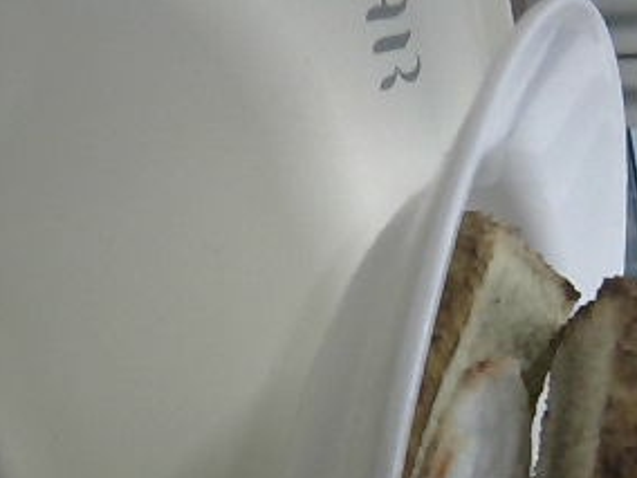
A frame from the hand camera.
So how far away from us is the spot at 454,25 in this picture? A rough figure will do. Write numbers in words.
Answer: thirty-three centimetres
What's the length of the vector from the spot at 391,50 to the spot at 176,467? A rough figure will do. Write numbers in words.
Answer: thirteen centimetres
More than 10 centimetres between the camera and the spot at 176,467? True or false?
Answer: true
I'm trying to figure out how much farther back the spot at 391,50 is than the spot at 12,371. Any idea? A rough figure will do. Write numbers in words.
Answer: twelve centimetres
